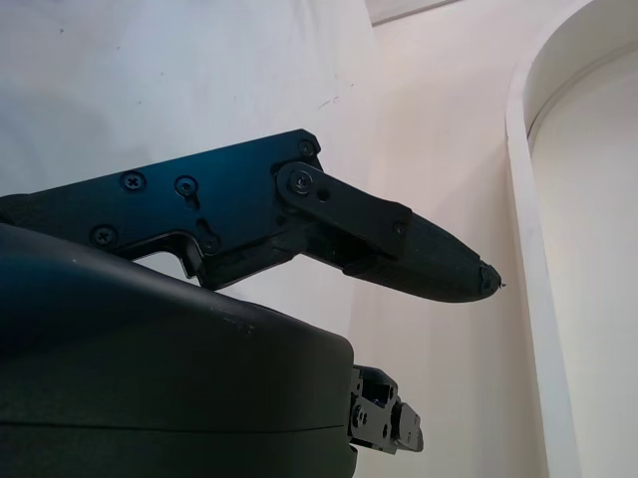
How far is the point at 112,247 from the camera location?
7.3 cm

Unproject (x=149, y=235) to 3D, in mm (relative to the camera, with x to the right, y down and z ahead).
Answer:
(-34, -1, 75)

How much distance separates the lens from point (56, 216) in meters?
0.07

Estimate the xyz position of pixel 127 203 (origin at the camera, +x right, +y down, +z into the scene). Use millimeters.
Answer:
(-38, -7, 75)

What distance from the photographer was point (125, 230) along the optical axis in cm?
7.4

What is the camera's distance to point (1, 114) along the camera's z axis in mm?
173

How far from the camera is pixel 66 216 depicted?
7.0cm

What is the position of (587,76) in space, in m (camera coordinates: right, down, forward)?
(0.558, -0.352, 0.832)

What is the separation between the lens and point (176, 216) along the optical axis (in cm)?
7.8

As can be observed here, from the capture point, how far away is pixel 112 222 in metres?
0.07

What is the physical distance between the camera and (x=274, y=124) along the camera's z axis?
0.39 metres

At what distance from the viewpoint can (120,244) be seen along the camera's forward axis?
0.07 m
